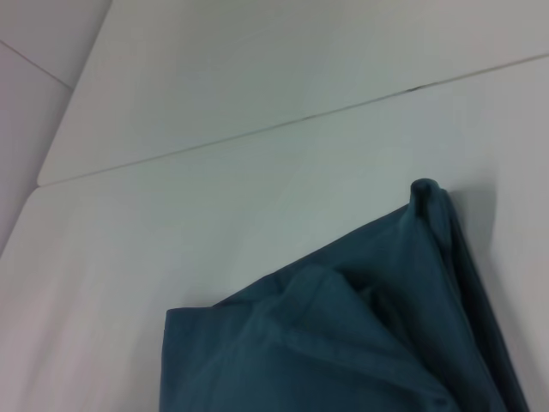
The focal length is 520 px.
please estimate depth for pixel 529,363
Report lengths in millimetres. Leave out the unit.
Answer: 286
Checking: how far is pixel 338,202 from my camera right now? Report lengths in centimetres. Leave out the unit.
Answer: 43.1
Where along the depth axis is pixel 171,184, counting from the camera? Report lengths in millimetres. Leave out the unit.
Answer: 613
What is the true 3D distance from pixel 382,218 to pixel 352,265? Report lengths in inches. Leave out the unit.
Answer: 1.6
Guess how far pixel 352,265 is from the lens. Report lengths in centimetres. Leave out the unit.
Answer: 38.3
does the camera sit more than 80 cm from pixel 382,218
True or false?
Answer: False.
